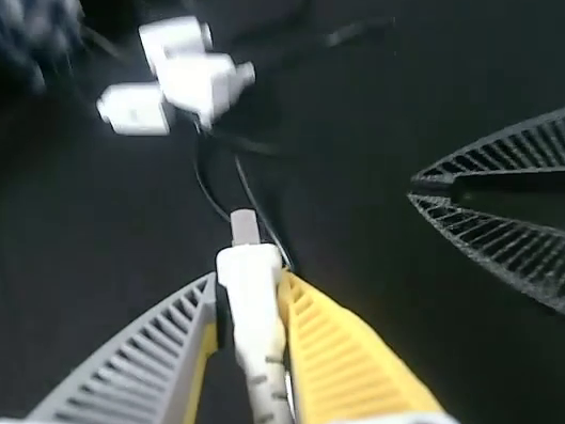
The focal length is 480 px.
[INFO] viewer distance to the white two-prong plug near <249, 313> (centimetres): 12
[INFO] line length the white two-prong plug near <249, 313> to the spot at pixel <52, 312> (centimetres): 21
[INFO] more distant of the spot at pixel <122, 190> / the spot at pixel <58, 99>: spot at pixel <58, 99>
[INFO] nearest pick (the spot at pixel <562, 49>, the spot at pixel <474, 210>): spot at pixel <474, 210>
